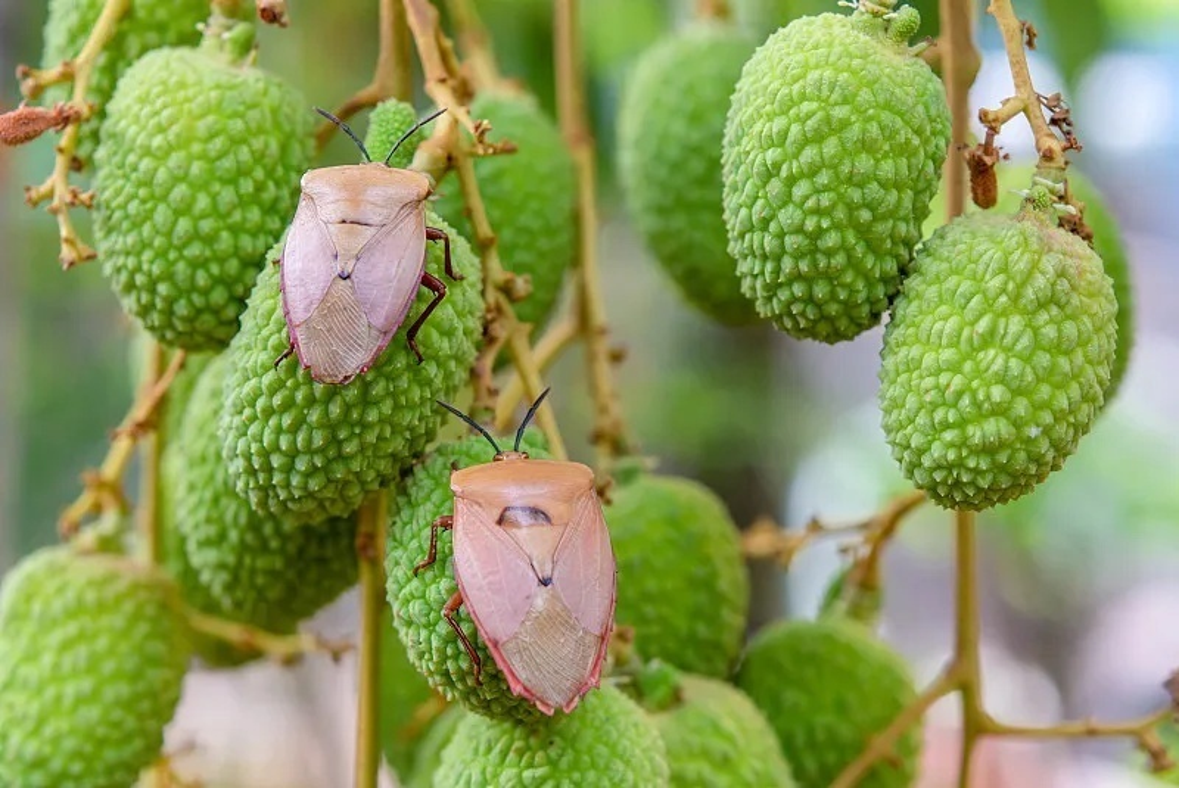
What distance is the green lychee fruit at (195, 187) from the camera at, in inches? Roughly is fine. Leave out the unit.
=> 9
What distance is point (330, 264) from the camera at, in inches? Roughly is fine. Leave out the unit.
=> 8
What distance is point (323, 323) from the camera at, in inches? Roughly is fine. Leave out the unit.
=> 8
What distance is point (1072, 65) from the camera at, in inches? Roughly is fine. Leave out the unit.
=> 13
